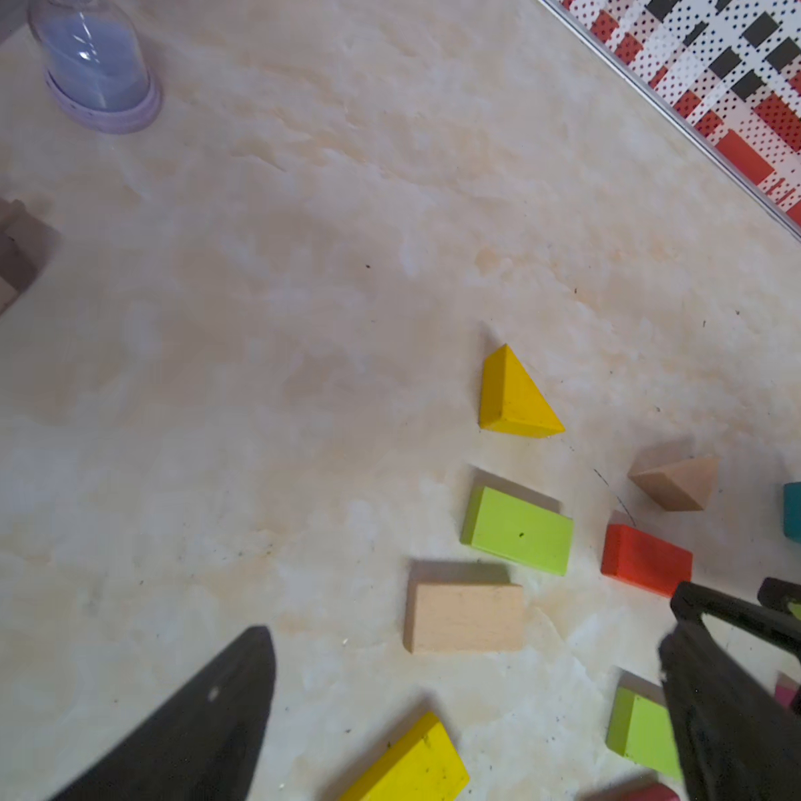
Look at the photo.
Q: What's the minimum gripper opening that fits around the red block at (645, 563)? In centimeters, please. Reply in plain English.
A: To grasp the red block at (645, 563), the gripper must open about 3.0 centimeters.
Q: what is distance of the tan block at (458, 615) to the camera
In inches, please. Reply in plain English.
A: The tan block at (458, 615) has a depth from the camera of 8.7 inches.
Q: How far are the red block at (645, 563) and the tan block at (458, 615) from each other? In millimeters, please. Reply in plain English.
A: As the crow flies, the red block at (645, 563) to the tan block at (458, 615) is 124 millimeters.
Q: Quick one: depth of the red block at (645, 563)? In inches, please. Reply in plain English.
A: From the lens, the red block at (645, 563) is about 10.7 inches away.
